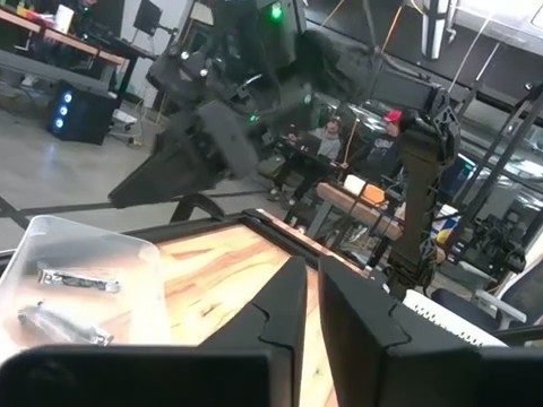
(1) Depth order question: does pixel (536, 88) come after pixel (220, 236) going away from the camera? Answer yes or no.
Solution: Yes.
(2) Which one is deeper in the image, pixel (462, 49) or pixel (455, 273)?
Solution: Pixel (462, 49).
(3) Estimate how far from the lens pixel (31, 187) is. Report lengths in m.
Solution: About 2.43 m.
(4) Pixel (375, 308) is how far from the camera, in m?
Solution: About 0.07 m.
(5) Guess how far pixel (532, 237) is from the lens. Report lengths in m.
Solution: About 3.59 m.
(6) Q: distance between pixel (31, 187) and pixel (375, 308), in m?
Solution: About 2.86 m.
